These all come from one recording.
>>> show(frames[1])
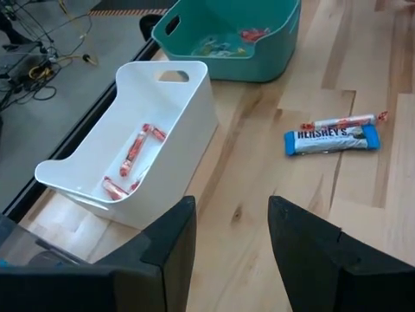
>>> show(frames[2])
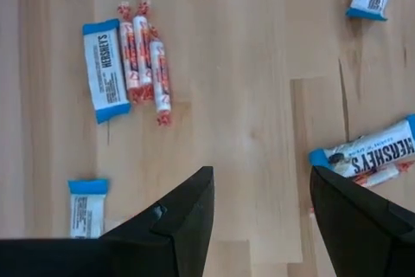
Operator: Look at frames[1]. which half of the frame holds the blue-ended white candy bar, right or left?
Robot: Right.
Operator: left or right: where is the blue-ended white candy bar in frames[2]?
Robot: Left.
